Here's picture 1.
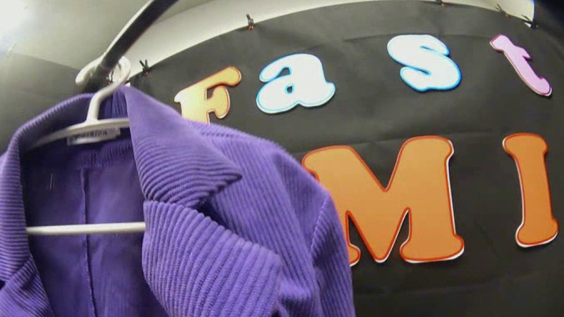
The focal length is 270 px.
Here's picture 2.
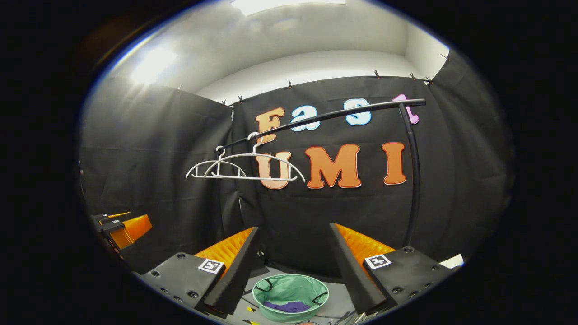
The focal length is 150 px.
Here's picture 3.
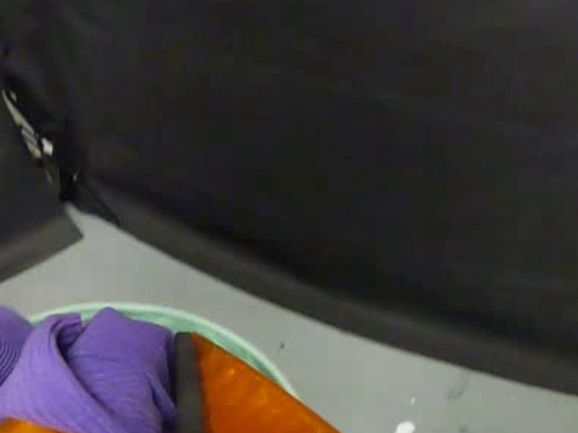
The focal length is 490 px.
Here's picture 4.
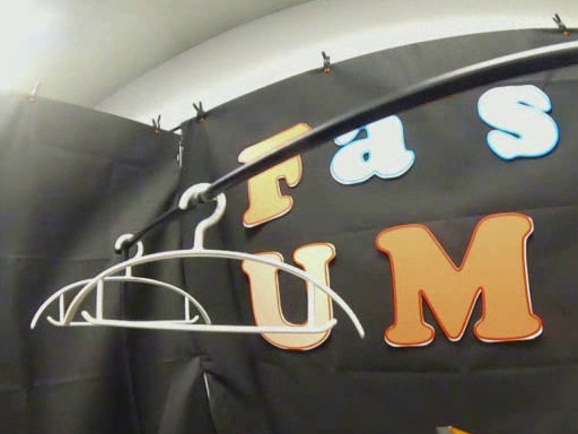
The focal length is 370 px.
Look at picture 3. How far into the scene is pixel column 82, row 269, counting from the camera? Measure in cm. 110.4 centimetres.
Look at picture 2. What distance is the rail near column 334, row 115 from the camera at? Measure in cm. 35.7 centimetres.
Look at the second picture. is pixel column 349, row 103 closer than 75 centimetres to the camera No.
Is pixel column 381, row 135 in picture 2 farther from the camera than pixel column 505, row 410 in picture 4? Yes.
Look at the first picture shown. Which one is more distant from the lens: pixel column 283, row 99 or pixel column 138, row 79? Pixel column 138, row 79.
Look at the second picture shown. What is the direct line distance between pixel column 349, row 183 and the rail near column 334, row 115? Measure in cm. 68.1 centimetres.
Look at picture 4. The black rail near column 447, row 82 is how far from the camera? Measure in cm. 22.6 centimetres.
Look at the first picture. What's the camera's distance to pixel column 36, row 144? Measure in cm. 16.9 centimetres.
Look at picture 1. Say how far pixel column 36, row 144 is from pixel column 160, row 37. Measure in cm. 176.0 centimetres.
